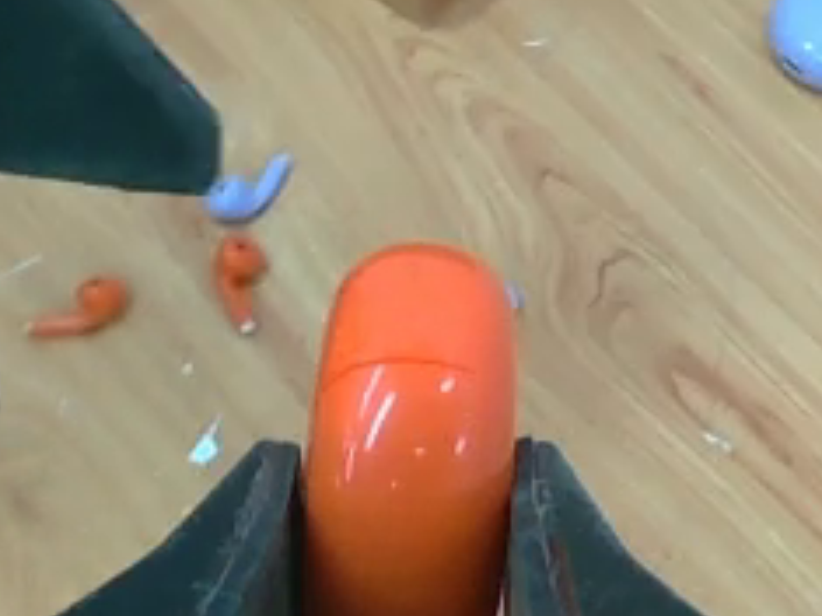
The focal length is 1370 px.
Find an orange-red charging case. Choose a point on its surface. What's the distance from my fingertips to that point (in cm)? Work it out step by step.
Where the fingertips would meet: pixel (406, 478), depth ≈ 14.9 cm
Orange-red charging case: pixel (414, 414), depth ≈ 12.5 cm
Ahead = object depth − fingertip depth = 12.5 − 14.9 = -2.4 cm
Right of the fingertips ≈ 0.2 cm
Down from the fingertips ≈ -0.9 cm
Straight-line distance = √(ahead² + right² + down²) = √((-2.4)² + 0.2² + (-0.9)²) = 2.6 cm
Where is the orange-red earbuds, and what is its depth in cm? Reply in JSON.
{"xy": [85, 309], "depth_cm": 44.0}
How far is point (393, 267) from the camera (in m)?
0.139
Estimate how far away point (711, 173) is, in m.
0.474
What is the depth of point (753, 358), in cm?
44.1
